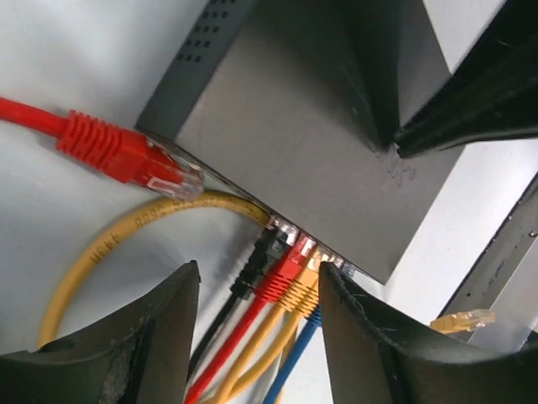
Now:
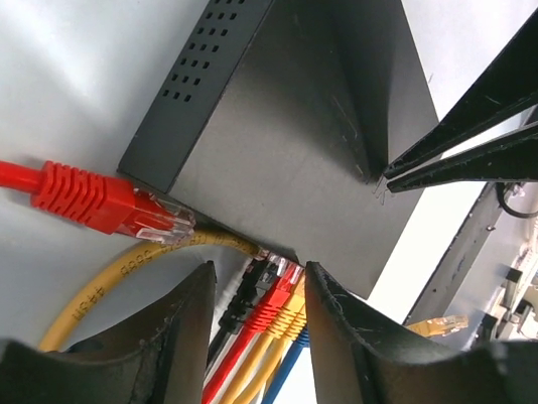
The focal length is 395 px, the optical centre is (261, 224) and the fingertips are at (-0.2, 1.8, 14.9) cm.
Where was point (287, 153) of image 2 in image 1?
[294, 117]
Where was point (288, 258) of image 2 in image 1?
[299, 227]
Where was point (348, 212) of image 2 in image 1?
[361, 187]
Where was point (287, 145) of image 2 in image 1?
[294, 109]
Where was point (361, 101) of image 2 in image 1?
[370, 72]
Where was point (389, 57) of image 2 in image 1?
[397, 29]
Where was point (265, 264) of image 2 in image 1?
[275, 233]
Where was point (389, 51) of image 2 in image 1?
[397, 23]
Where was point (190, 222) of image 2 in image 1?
[200, 178]
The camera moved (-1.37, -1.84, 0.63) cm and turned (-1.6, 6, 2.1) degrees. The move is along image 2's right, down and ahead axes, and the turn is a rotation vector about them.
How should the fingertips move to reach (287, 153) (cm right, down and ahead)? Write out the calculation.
Same point in image 1: (294, 117)
Lens distortion: small
Without the rotation = (294, 117) rotated by (1.6, -6, -2.1) degrees = (248, 105)
Shift in y = 105 − 153 = -48 px
Pixels from centre = 105 − 224 = -119 px
Depth = (focal length × move down − pixels from centre × move ahead) ÷ shift = (395 × (-1.84) − (-119) × 0.63) ÷ (-48) = (-726.8 − (-74.97)) ÷ (-48) = -651.83 ÷ (-48) = 13.6 cm
Right of the camera = (x − centre x) × depth ÷ focal length = (287 − 261) × 13.6 ÷ 395 = 0.9 cm
Down from the camera = (y − centre y) × depth ÷ focal length = (153 − 224) × 13.6 ÷ 395 = -2.4 cm
From the fingertips = (right, down, depth) − fingertips = (0.9, -2.4, 13.6) − (-0.2, 1.8, 14.9) = (1.1, -4.2, -1.3) cm
Is that point where the fingertips would close? no
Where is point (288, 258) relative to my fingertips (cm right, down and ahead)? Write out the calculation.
Same point in image 1: (299, 227)
Lens distortion: small
Without the rotation = (299, 227) rotated by (1.6, -6, -2.1) degrees = (257, 215)
Shift in y = 215 − 258 = -43 px
Pixels from centre = 215 − 224 = -9 px
Depth = (focal length × move down − pixels from centre × move ahead) ÷ shift = (395 × (-1.84) − (-9) × 0.63) ÷ (-43) = (-726.8 − (-5.67)) ÷ (-43) = -721.13 ÷ (-43) = 16.8 cm
Right of the camera = (x − centre x) × depth ÷ focal length = (288 − 261) × 16.8 ÷ 395 = 1.1 cm
Down from the camera = (y − centre y) × depth ÷ focal length = (258 − 224) × 16.8 ÷ 395 = 1.4 cm
From the fingertips = (right, down, depth) − fingertips = (1.1, 1.4, 16.8) − (-0.2, 1.8, 14.9) = (1.3, -0.4, 1.9) cm
Is that point where the fingertips would close? maybe
